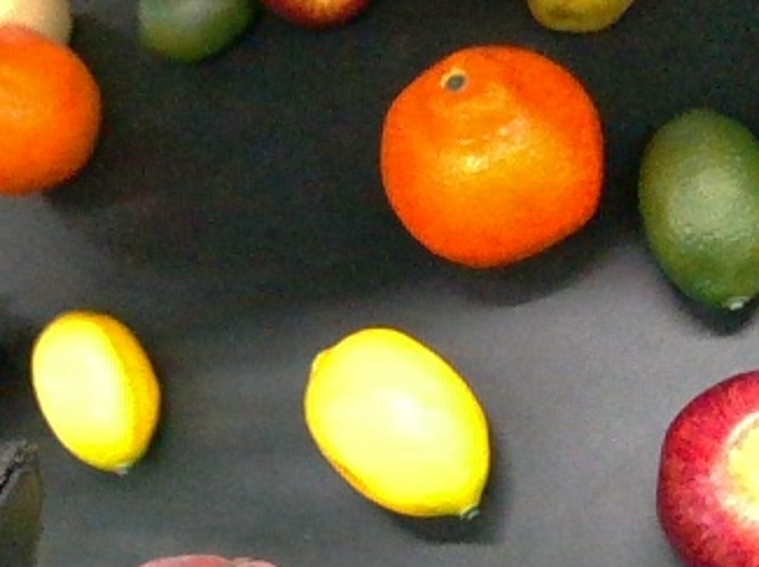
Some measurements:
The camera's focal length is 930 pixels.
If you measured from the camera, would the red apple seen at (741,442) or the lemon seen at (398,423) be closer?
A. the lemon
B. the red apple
B
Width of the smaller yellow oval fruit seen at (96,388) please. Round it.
2 inches.
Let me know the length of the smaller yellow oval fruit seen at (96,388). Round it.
3 inches.
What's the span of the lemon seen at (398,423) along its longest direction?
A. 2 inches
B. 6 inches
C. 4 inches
C
